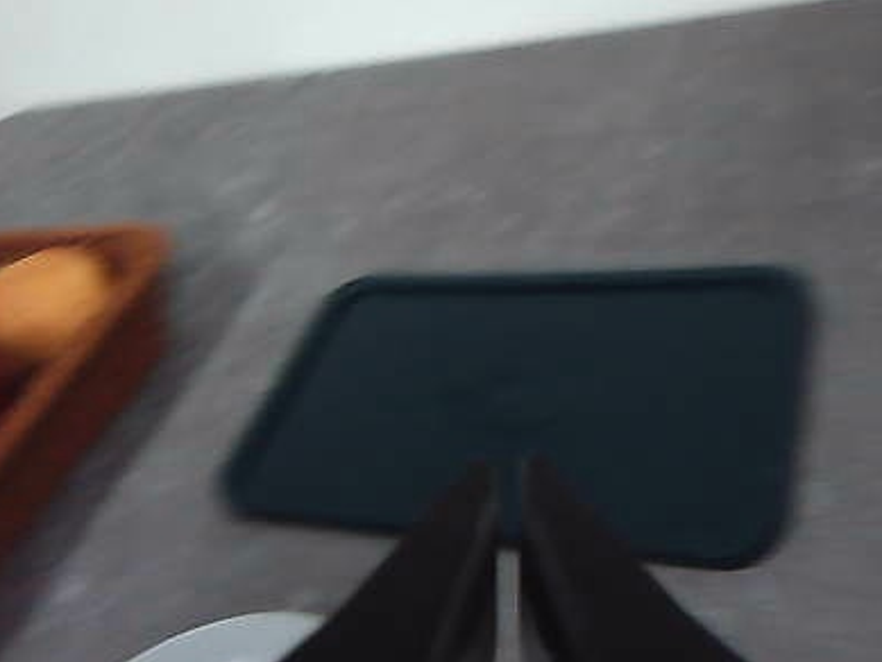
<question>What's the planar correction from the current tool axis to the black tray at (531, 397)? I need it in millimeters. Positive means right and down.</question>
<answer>[+13, +166]</answer>
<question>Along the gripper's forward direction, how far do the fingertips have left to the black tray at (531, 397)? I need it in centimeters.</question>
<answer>31.3</answer>
